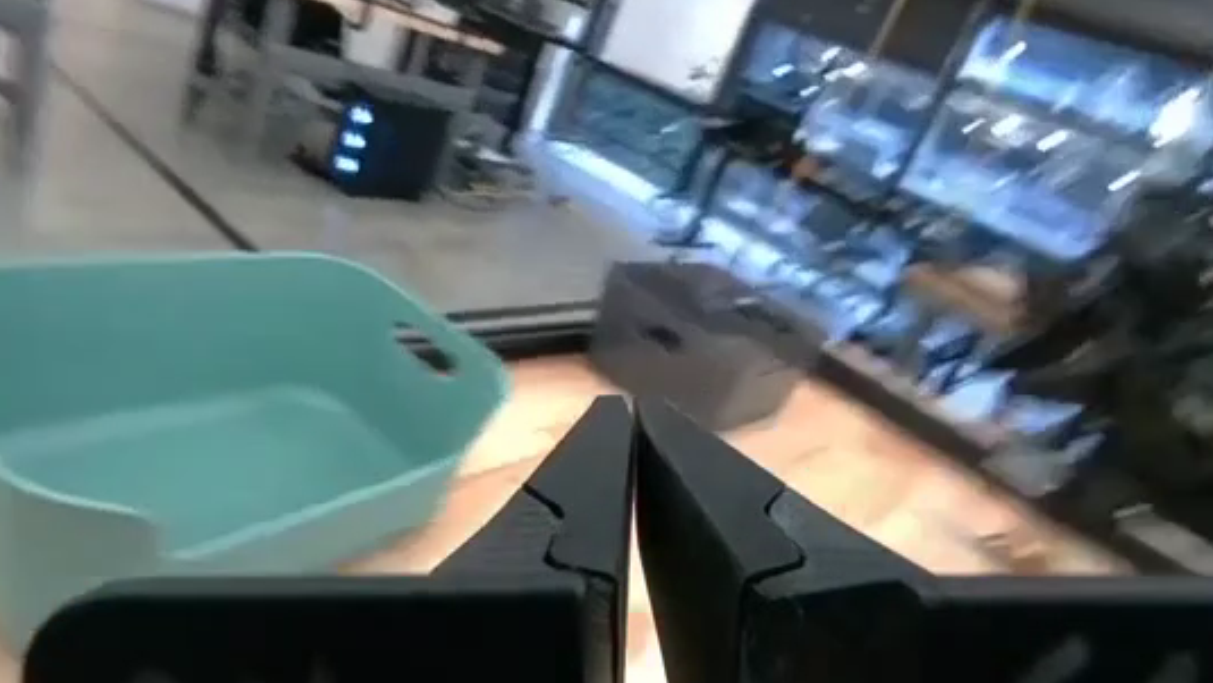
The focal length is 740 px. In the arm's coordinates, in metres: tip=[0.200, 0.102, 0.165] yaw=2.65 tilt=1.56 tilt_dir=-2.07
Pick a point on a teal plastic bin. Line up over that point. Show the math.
Teal plastic bin: at (184, 420)
Going straight down, the gripper lands: below the image
Gap right in the image ≈ -0.139 m
Gap up in the image ≈ 0.210 m
Image right, in the arm's axes = (cos(yaw), sin(yaw)) = (cos(2.65), sin(2.65)) = (-0.882, 0.472)
Image up, in the arm's axes = (-sin(yaw), cos(yaw)) = (-0.472, -0.882)
Move = gap right × image right + gap up × image up = -0.139 × (-0.882, 0.472) + 0.210 × (-0.472, -0.882) = (0.023, -0.251) m
New position = tip + move = (0.200, 0.102) + (0.023, -0.251) = (0.223, -0.149) m
Distance to move = √(0.023² + (-0.251)²) = 0.252 m
Lined up to begin with (within 0.02 m)? 0.252 ≥ 0.02, so no
